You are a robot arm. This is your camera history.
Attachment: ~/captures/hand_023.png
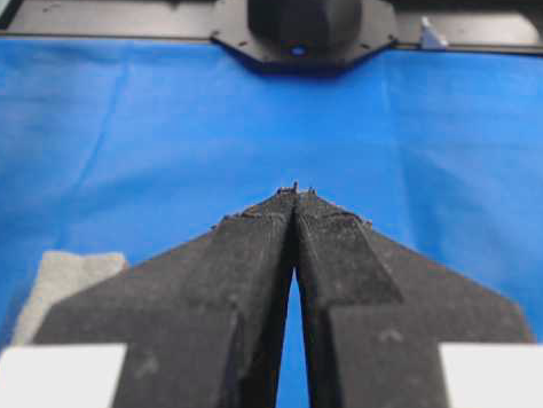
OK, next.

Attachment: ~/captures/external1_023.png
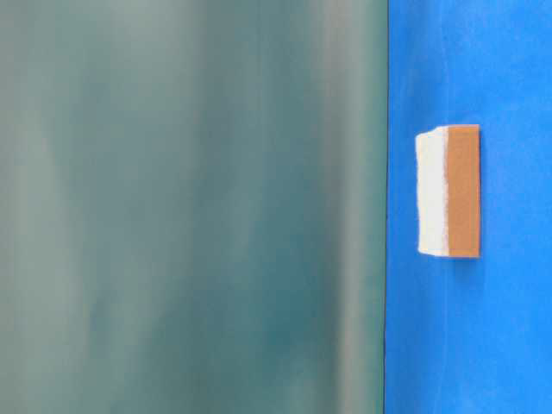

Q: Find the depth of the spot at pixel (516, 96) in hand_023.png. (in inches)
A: 27.3
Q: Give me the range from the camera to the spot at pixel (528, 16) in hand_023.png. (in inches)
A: 32.9
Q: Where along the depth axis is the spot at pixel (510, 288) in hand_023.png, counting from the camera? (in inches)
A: 4.8
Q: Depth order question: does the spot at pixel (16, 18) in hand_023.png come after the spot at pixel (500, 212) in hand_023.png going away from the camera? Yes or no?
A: yes
